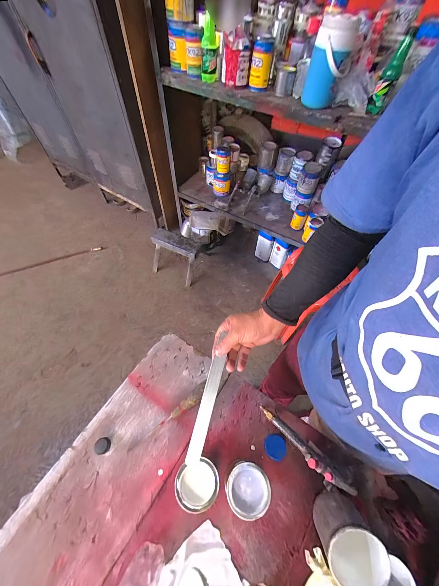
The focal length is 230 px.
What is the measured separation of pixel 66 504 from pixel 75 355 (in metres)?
0.926

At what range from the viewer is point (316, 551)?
15.87 inches

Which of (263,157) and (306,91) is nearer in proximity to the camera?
(306,91)

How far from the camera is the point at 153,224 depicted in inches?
69.64

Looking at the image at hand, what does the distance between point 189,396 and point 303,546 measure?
323mm

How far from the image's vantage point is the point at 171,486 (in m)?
0.443

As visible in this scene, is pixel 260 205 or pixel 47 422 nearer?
pixel 47 422

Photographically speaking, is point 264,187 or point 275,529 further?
point 264,187

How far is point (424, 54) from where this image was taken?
0.751 metres

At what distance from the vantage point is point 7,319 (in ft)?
4.448

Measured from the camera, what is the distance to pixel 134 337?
1.272 metres

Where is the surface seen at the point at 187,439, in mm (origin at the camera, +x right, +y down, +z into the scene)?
(-67, 309, 479)

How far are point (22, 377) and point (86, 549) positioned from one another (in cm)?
112.3

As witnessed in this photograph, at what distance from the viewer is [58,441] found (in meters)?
1.012

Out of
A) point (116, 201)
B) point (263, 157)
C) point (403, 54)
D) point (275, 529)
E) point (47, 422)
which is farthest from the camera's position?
point (116, 201)

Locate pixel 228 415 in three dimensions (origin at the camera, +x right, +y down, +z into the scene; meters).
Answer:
(0.019, 0.273, 0.509)

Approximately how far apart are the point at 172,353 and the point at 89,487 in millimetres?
295

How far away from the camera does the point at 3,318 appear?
1358 mm

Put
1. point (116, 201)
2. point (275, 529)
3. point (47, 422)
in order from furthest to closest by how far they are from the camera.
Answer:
1. point (116, 201)
2. point (47, 422)
3. point (275, 529)

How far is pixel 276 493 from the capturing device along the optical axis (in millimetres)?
443

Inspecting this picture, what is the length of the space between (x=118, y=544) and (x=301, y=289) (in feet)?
1.795

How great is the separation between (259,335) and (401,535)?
0.440 metres

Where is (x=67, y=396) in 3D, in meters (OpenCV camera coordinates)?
(-0.734, 0.497, 1.096)
